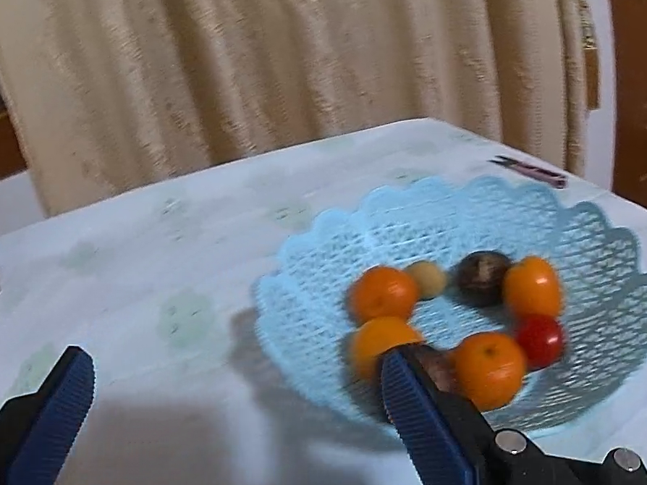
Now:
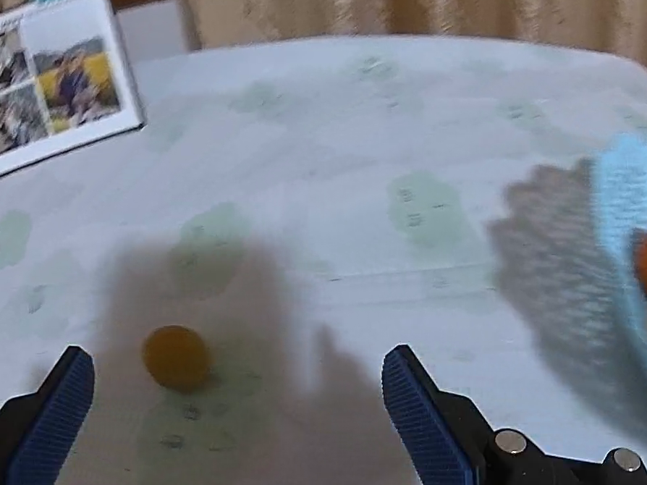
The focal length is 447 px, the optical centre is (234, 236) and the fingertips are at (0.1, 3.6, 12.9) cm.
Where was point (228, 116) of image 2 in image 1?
[57, 274]
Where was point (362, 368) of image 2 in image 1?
[127, 434]
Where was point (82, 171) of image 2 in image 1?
out of view
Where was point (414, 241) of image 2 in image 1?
[172, 344]
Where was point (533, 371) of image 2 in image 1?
[247, 419]
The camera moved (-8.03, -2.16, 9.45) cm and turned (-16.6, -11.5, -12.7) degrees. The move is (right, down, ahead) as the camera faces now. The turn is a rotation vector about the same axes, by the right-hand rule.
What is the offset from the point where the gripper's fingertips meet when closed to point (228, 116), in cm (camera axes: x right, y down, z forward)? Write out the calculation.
In image 1: (57, 274)
Lens distortion: too large to triangulate
Depth ≈ 36.1 cm
Right of the camera ≈ -0.5 cm
Down from the camera ≈ -9.9 cm
Offset = (right, down, depth) - fingertips = (-0.5, -9.9, 36.1) - (0.1, 3.6, 12.9) = (-0.6, -13.5, 23.2) cm
If I closed now, would that point be between the fingertips? no
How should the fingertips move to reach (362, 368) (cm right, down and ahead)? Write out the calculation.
In image 1: (127, 434)
Lens distortion: too large to triangulate
Depth ≈ 16.9 cm
Right of the camera ≈ 5.2 cm
Down from the camera ≈ 5.3 cm
Offset = (right, down, depth) - fingertips = (5.2, 5.3, 16.9) - (0.1, 3.6, 12.9) = (5.1, 1.7, 4.0) cm
If I closed now, would that point be between the fingertips? no
